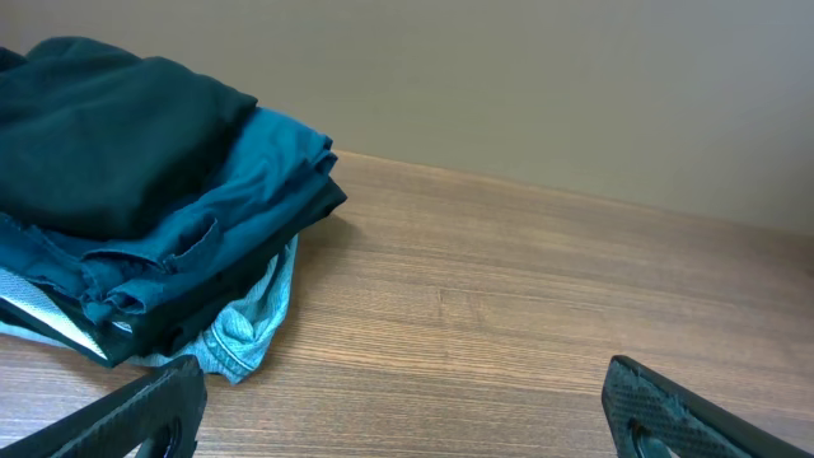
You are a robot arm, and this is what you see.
Pointing the fingers straight at the black fabric at (120,125) calls for a shift of nineteen centimetres left and two centimetres up.
With respect to the gripper tips, the lateral displacement of the pale light-blue garment at (230,347) is eleven centimetres left.
Moving straight along its axis, the tool tip reaches the level of the black fabric at (120,125) after twenty centimetres.
